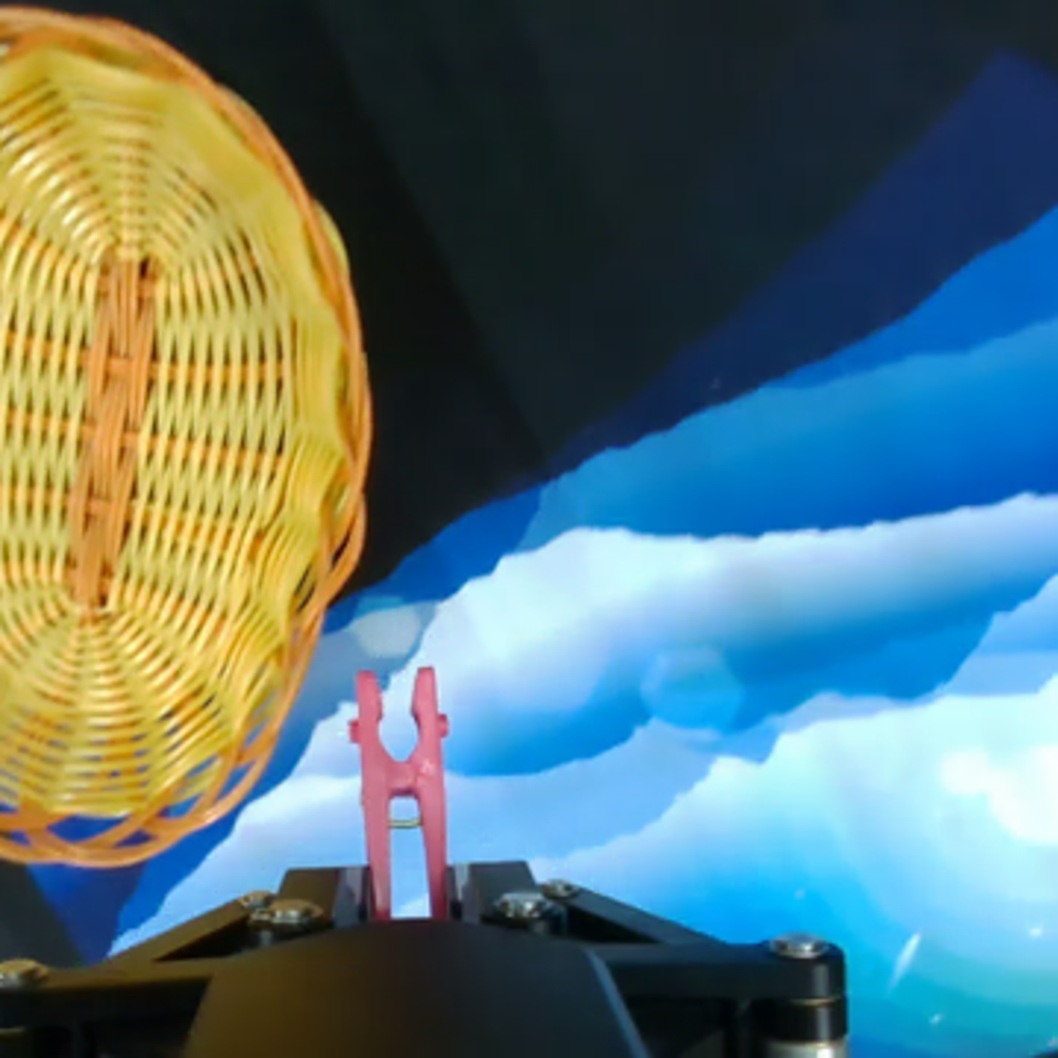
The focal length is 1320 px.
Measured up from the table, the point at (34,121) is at 0.022 m.
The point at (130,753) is 0.019 m above the table.
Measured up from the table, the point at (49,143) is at 0.017 m.
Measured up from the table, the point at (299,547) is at 0.021 m.
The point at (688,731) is 0.000 m above the table.
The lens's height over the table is 0.316 m.
